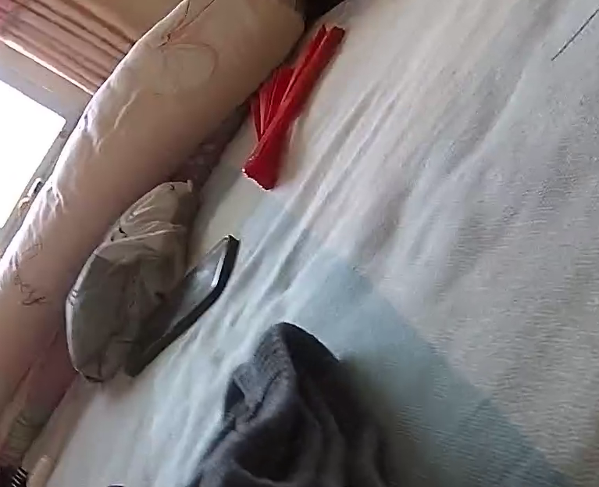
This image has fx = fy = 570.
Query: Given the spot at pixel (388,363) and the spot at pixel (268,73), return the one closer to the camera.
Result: The spot at pixel (388,363) is in front.
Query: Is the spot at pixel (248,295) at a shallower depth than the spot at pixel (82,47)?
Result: yes
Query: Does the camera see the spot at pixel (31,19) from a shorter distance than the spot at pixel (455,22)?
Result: no
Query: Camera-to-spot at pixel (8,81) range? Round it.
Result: Somewhere near 237 cm.
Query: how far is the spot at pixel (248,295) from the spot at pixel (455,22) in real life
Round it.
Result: approx 22 cm
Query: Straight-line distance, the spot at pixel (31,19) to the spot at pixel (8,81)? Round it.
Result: approx 36 cm
